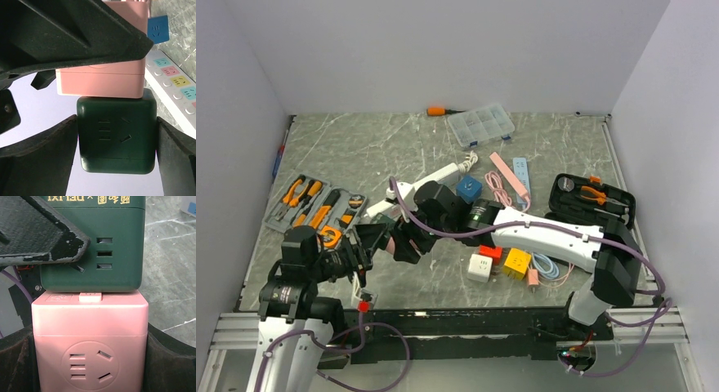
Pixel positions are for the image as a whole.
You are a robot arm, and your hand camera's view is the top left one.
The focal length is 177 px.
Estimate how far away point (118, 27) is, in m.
0.098
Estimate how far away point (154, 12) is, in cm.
46.1
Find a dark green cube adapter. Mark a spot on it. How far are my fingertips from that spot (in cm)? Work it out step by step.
Where the fingertips would meet: pixel (116, 119), depth ≈ 14.9 cm
Dark green cube adapter: pixel (116, 139), depth ≈ 12.3 cm
Forward = object depth − fingertip depth = 12.3 − 14.9 = -2.6 cm
Right of the fingertips ≈ 0.1 cm
Down from the fingertips ≈ 1.1 cm
Straight-line distance = √(forward² + right² + down²) = √((-2.6)² + 0.1² + 1.1²) = 2.8 cm
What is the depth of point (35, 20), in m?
0.098
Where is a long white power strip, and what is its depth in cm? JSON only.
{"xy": [192, 102], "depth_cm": 32.9}
